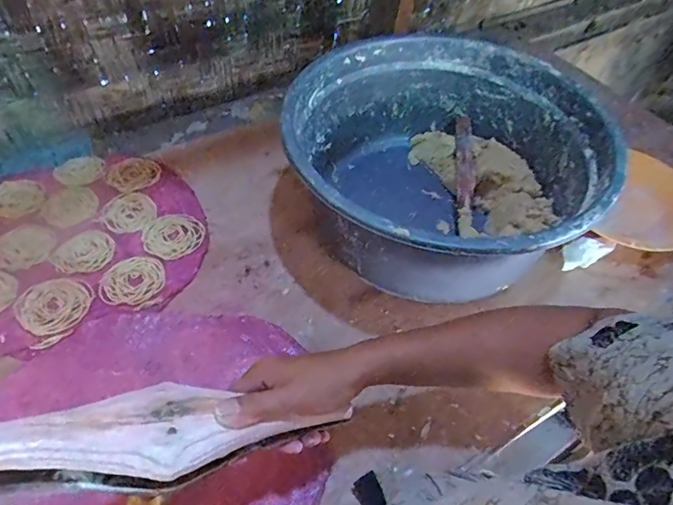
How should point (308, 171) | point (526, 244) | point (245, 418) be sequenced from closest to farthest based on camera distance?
1. point (245, 418)
2. point (526, 244)
3. point (308, 171)

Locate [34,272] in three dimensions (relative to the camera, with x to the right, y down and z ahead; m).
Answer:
(-0.381, 0.025, 0.595)

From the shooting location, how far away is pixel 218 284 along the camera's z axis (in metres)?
0.617

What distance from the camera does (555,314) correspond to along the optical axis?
0.433m

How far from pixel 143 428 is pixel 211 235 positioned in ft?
1.244

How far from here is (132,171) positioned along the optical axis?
0.715 meters

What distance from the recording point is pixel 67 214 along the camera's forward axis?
65.9 centimetres

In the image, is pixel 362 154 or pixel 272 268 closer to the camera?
pixel 272 268

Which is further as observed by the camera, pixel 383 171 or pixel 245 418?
pixel 383 171

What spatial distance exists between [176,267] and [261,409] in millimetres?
320

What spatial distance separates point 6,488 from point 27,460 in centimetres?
3.0

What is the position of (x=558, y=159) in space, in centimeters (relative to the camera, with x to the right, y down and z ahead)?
(30.8, -12.9, 65.4)

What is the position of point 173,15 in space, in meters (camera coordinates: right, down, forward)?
(-0.288, -0.418, 0.832)

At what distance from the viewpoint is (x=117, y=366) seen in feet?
1.710

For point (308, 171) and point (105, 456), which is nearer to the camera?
point (105, 456)

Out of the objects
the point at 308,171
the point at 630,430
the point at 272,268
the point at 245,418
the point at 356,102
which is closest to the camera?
the point at 630,430

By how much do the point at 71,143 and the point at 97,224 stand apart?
29.0cm

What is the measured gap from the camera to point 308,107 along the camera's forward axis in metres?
0.643

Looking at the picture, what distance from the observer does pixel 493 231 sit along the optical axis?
2.258 feet

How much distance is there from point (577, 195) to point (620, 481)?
430mm

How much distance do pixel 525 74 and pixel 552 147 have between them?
0.110 m

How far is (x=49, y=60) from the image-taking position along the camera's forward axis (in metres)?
0.771

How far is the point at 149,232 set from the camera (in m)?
0.648
